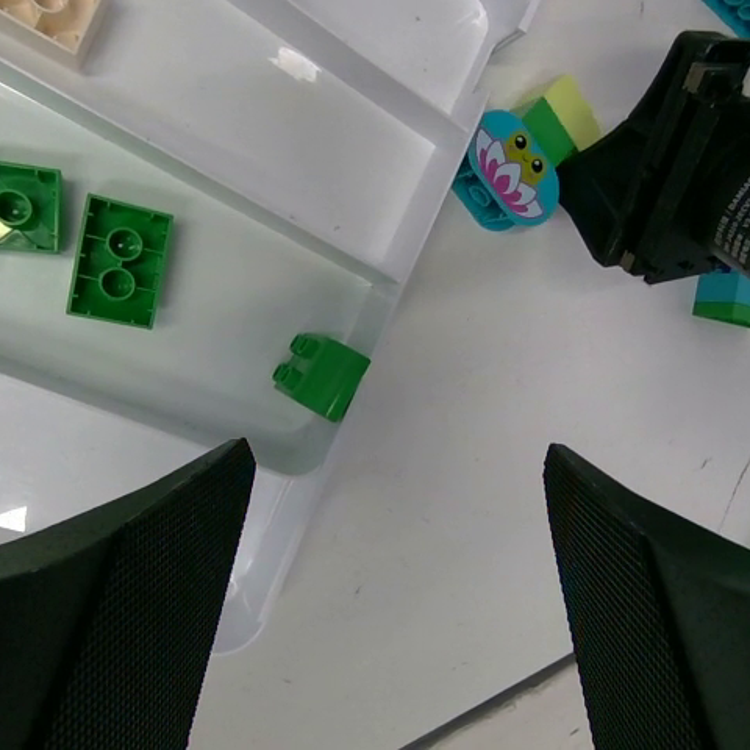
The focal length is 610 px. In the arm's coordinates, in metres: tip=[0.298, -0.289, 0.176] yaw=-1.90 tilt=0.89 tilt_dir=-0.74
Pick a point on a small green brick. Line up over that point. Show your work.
Small green brick: at (322, 374)
Where the gripper would land: (258, 387)
Offset right in the image ≈ 0.020 m
Offset up in the image ≈ 0.009 m
Image right, in the arm's axes = (cos(yaw), sin(yaw)) = (cos(-1.90), sin(-1.90)) = (-0.323, -0.946)
Image up, in the arm's axes = (-sin(yaw), cos(yaw)) = (0.946, -0.323)
Move = offset right * image right + offset up * image up = 0.020 * (-0.323, -0.946) + 0.009 * (0.946, -0.323) = (0.002, -0.022) m
New position = tip + move = (0.298, -0.289) + (0.002, -0.022) = (0.300, -0.311) m
Length of the move = sqrt(0.002^2 + (-0.022)^2) = 0.022 m
Lined up already (within 0.02 m)? 0.022 >= 0.02, so no
